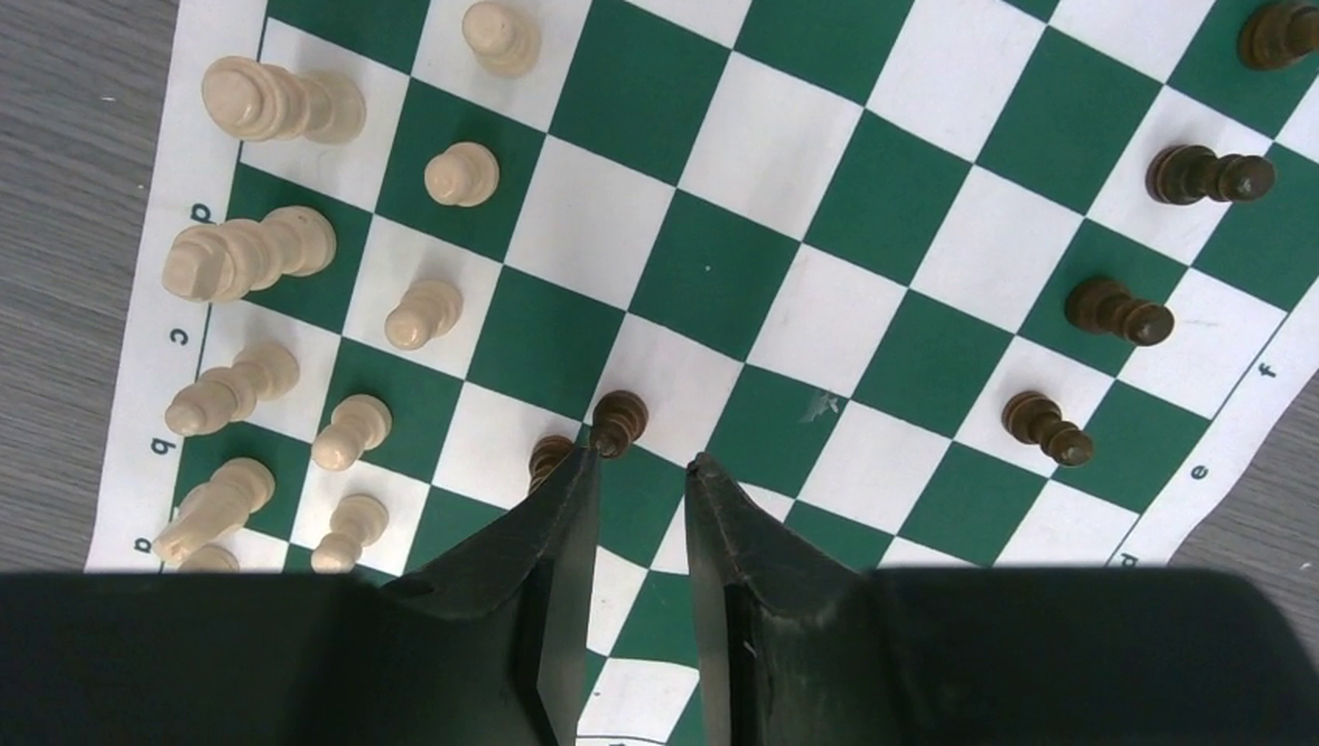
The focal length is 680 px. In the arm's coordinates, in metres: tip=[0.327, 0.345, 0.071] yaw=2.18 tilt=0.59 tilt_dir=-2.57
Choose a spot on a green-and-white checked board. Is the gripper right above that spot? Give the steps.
Green-and-white checked board: at (822, 185)
Spot straight below the gripper: (636, 395)
Error right in the image ≈ 0.051 m
Error up in the image ≈ 0.059 m
Image right, in the arm's axes = (cos(yaw), sin(yaw)) = (cos(2.18), sin(2.18)) = (-0.572, 0.820)
Image up, in the arm's axes = (-sin(yaw), cos(yaw)) = (-0.820, -0.572)
Move = error right × image right + error up × image up = 0.051 × (-0.572, 0.820) + 0.059 × (-0.820, -0.572) = (-0.078, 0.008) m
Goal = tip + move = (0.327, 0.345) + (-0.078, 0.008) = (0.249, 0.353) m
Length of the move = √((-0.078)² + 0.008²) = 0.078 m
Lined up (within 0.02 m)? 0.078 ≥ 0.02, so no
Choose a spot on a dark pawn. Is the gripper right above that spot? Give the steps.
Dark pawn: at (1036, 426)
Spot straight below the gripper: (636, 395)
Error right in the image ≈ 0.117 m
Error up in the image ≈ -0.009 m
Image right, in the arm's axes = (cos(yaw), sin(yaw)) = (cos(2.18), sin(2.18)) = (-0.572, 0.820)
Image up, in the arm's axes = (-sin(yaw), cos(yaw)) = (-0.820, -0.572)
Move = error right × image right + error up × image up = 0.117 × (-0.572, 0.820) + (-0.009) × (-0.820, -0.572) = (-0.060, 0.101) m
Goal = tip + move = (0.327, 0.345) + (-0.060, 0.101) = (0.267, 0.446) m
Length of the move = √((-0.060)² + 0.101²) = 0.117 m
Lined up (within 0.02 m)? 0.117 ≥ 0.02, so no
